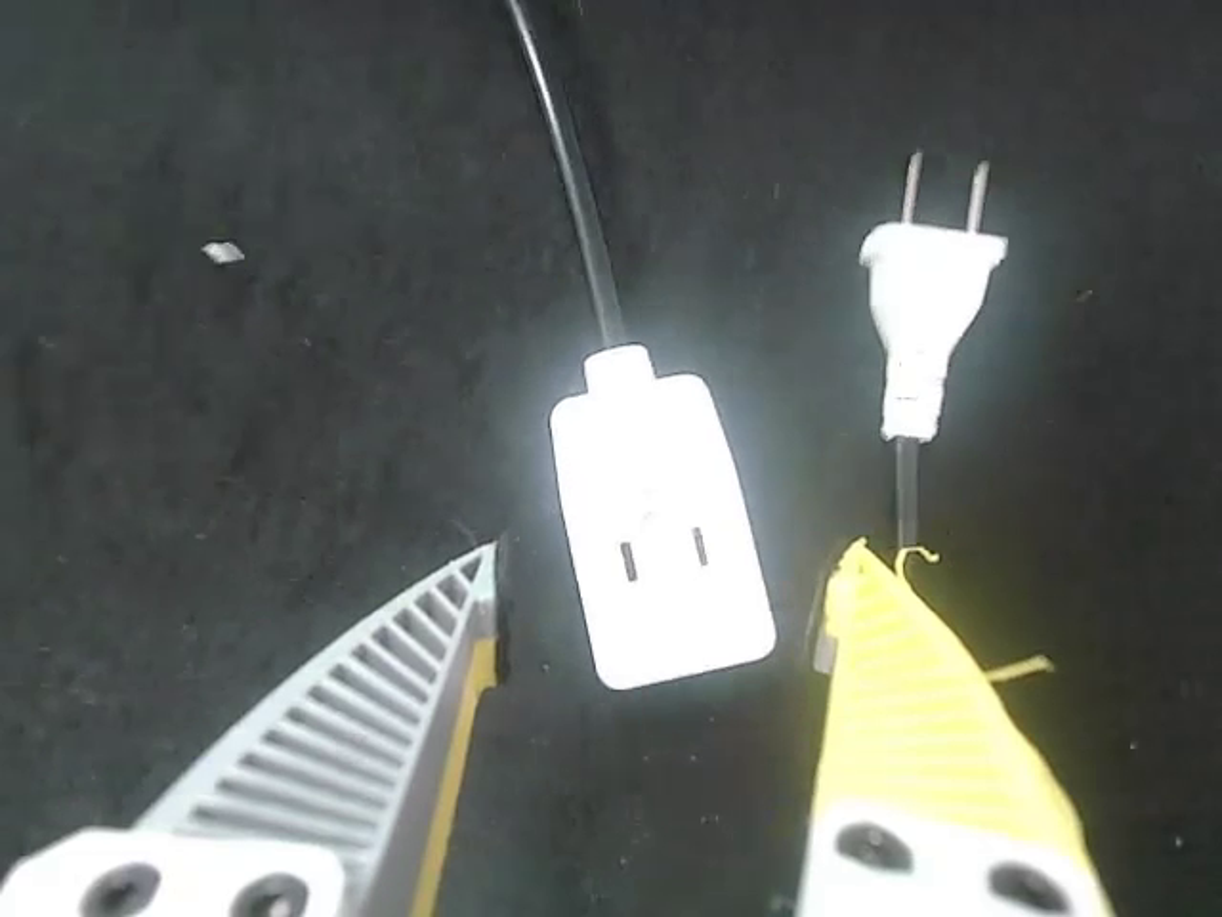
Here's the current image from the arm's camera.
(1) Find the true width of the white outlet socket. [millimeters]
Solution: 30 millimetres.
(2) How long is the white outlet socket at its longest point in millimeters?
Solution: 55 millimetres.
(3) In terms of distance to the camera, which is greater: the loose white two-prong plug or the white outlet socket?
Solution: The loose white two-prong plug.
